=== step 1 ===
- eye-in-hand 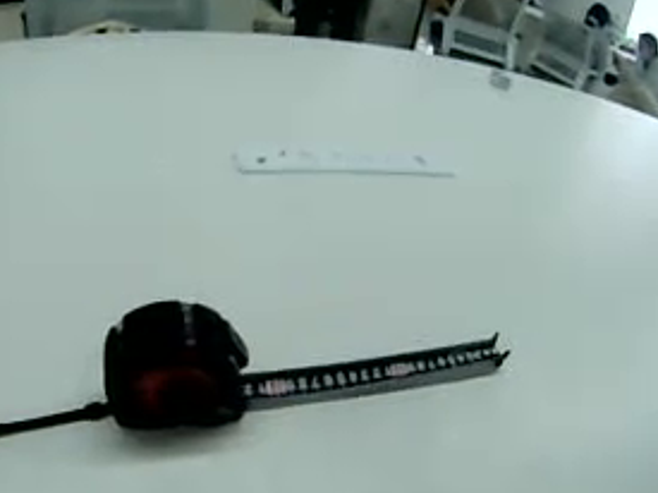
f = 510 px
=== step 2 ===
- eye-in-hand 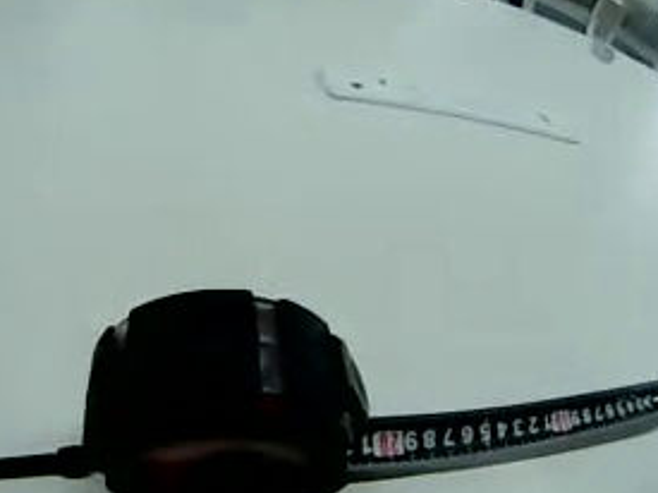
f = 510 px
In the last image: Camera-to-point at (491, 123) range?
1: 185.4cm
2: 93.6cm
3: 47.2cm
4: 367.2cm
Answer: 3: 47.2cm
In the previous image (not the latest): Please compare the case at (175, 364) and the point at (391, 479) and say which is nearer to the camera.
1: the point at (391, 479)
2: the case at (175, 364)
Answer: 2: the case at (175, 364)
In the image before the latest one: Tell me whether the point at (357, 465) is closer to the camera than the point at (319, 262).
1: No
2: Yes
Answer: 2: Yes
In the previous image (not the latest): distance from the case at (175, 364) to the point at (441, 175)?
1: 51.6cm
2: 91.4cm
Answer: 1: 51.6cm
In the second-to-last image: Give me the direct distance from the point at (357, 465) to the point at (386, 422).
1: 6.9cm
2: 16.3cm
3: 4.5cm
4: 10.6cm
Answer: 3: 4.5cm
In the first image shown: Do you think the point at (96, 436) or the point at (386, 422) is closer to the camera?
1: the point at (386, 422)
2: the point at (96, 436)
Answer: 2: the point at (96, 436)
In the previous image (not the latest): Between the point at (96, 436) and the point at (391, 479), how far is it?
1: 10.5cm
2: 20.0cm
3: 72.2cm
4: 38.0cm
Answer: 2: 20.0cm
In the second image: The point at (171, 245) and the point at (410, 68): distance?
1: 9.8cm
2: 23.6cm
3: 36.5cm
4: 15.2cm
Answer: 3: 36.5cm
